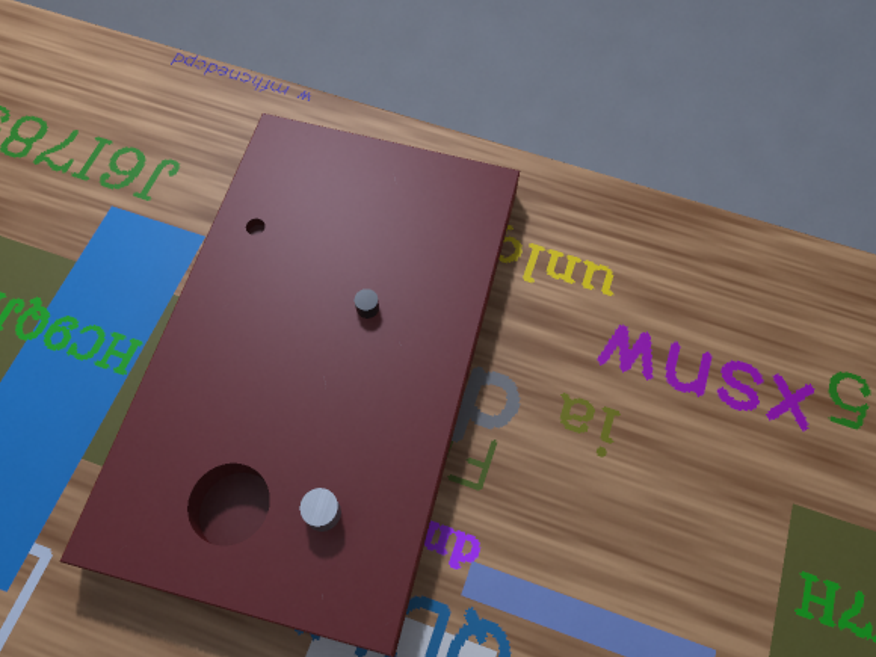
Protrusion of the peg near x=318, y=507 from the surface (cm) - 1 centimeter
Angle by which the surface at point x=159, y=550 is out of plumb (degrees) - 90°
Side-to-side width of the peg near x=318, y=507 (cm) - 1 centimeter
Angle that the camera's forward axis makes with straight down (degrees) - 23°
